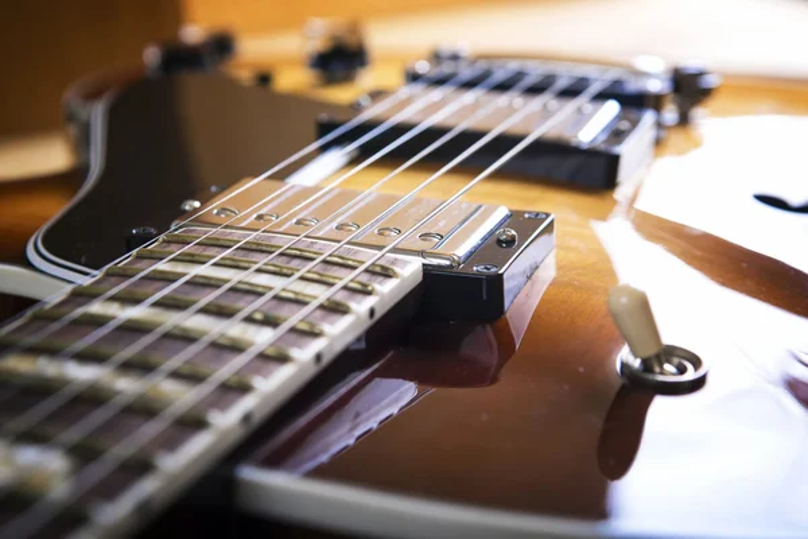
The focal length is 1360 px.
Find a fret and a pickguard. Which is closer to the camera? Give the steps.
Fret: at (146, 329), depth ≈ 24.2 cm
Pickguard: at (170, 161), depth ≈ 35.6 cm
Depths: 24.2 < 35.6
Closer: fret
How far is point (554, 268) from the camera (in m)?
0.30
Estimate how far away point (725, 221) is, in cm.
32.6
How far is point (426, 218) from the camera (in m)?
0.29
